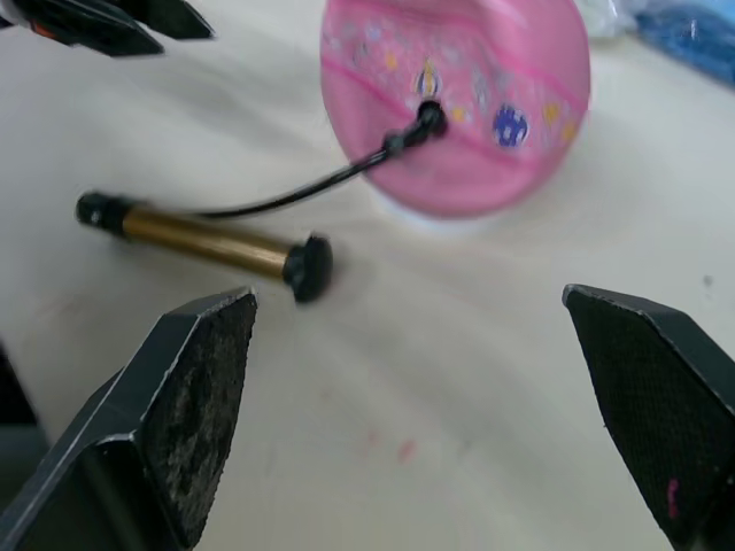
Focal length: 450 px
Looking at this photo, what's the depth of the point at column 671, row 410, in cm?
=> 6.7 cm.
Along the viewing direction, how far away is the point at column 131, row 211, in cm?
=> 30.8 cm.
What's the camera's distance to the point at column 8, row 305, in cm?
=> 29.1 cm.
Report the depth value at the point at column 439, row 132. Answer in cm.
=> 27.0 cm.
depth from camera for the point at column 347, row 25
Answer in cm.
=> 27.1 cm.
Distance of the point at column 347, row 25 relative to the point at column 131, row 211, in cm?
=> 19.0 cm.
Along the viewing direction, how far away is the point at column 368, row 43, in cm?
=> 27.4 cm.
